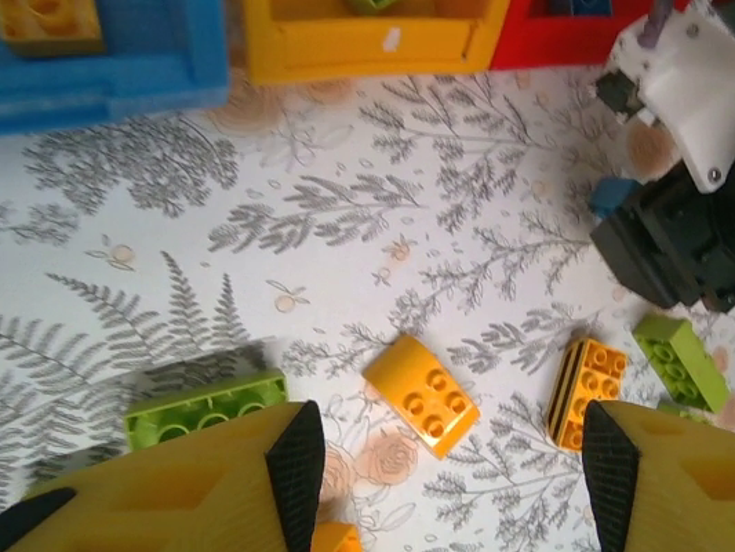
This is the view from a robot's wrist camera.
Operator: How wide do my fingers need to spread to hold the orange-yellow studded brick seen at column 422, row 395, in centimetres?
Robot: 3.1 centimetres.
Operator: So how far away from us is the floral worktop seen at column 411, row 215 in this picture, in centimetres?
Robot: 29.0 centimetres.
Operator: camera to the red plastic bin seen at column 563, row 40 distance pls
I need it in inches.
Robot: 11.4 inches.
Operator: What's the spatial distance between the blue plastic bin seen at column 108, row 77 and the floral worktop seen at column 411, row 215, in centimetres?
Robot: 15.1 centimetres.
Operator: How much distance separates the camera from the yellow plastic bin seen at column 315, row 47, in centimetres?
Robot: 23.2 centimetres.
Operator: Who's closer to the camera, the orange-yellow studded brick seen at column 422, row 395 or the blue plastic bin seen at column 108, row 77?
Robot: The blue plastic bin.
